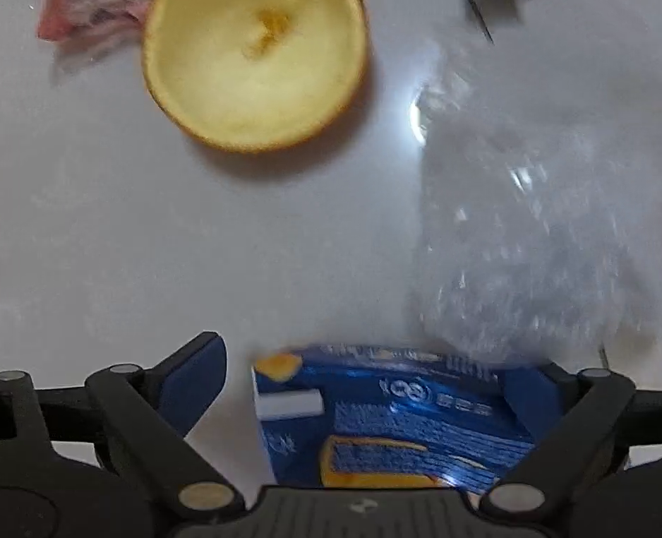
The camera depth at the orange-peel cup at <255, 36> is one hundred seventy-one millimetres.
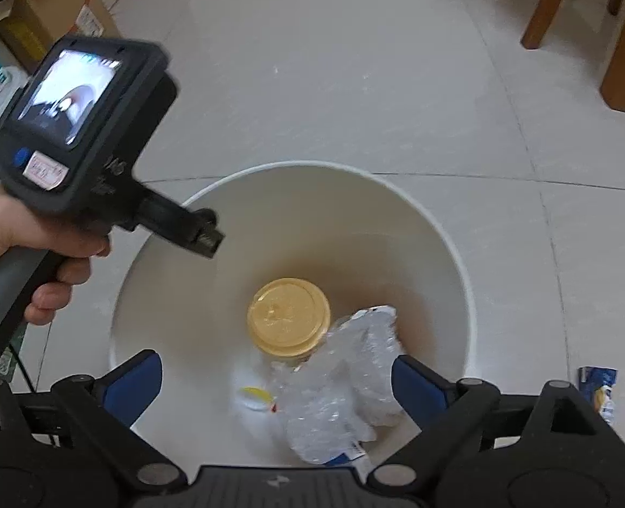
The camera depth at the small blue packet at <602, 391> is three hundred eighty-one millimetres.
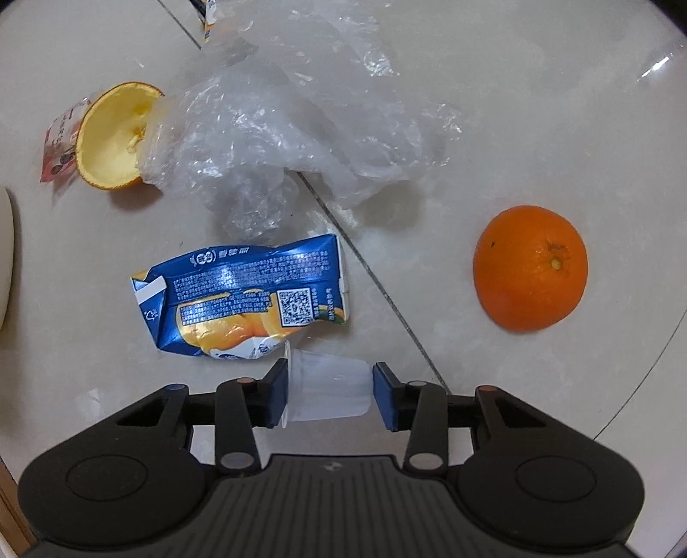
The camera depth at the spot at <366, 259> is one hundred eighty-nine millimetres.
